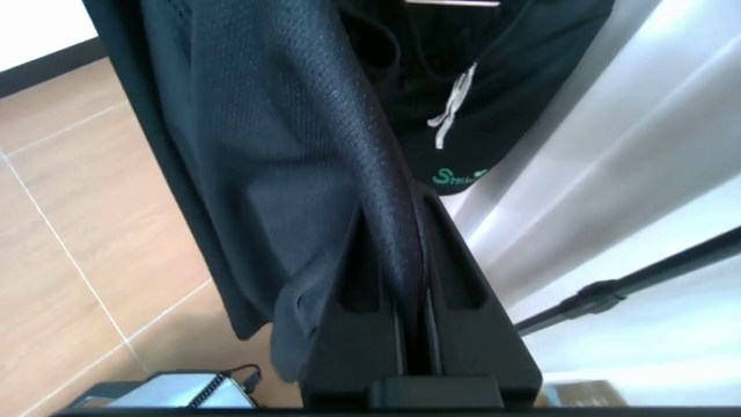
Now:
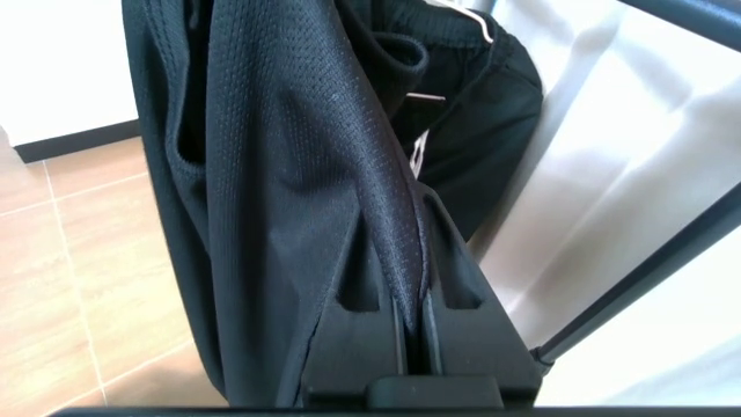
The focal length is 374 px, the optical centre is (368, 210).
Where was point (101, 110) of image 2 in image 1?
[23, 38]
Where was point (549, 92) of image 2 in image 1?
out of view
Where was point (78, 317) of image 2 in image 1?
[78, 279]
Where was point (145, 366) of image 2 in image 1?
[164, 316]
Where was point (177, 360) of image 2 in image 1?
[195, 305]
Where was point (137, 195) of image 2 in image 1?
[101, 138]
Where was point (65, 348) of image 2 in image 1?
[76, 311]
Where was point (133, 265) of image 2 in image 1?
[121, 217]
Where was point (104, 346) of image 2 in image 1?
[116, 304]
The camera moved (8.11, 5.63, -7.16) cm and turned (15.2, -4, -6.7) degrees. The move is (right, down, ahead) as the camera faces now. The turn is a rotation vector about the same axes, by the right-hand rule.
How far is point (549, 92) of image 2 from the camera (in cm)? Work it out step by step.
Same point in image 1: out of view, so can't triangulate
Depth ~ 47.6 cm
